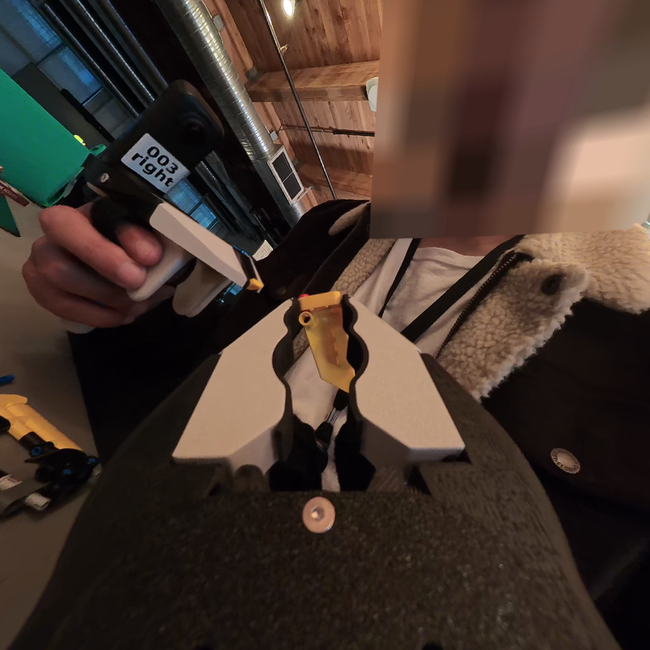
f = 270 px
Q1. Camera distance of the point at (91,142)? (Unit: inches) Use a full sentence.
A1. The point at (91,142) is at a depth of 188.5 in.

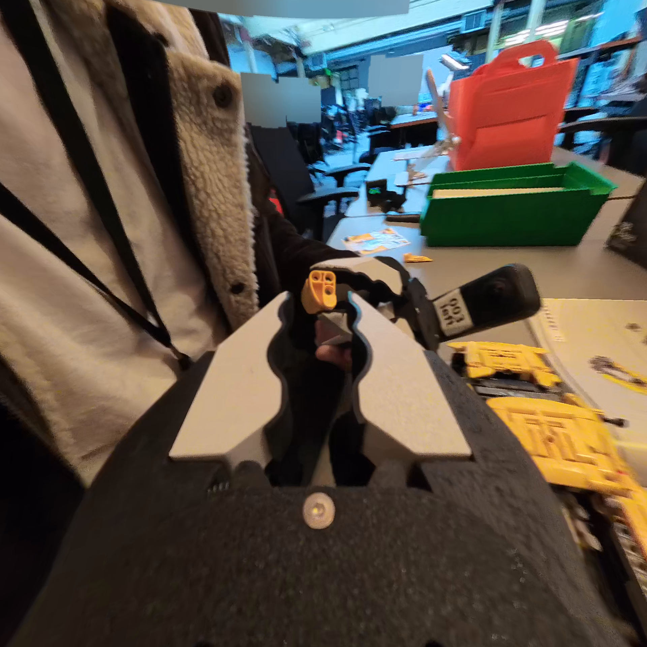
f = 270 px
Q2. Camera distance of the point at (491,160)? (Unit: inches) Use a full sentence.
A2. The point at (491,160) is at a depth of 35.5 in.

